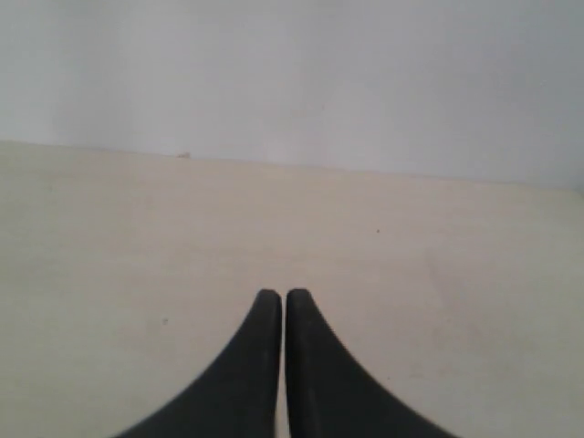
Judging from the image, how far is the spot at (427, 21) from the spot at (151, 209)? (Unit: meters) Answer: 0.364 meters or so.
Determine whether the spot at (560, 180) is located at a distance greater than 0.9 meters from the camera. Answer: Nope
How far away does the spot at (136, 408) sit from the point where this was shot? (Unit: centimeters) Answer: It's about 27.9 centimeters away.
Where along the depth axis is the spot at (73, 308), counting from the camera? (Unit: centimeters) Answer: I'd estimate 35.0 centimeters.
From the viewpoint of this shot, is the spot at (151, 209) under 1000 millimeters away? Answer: Yep
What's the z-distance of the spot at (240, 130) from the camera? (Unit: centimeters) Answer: The depth is 58.3 centimeters.
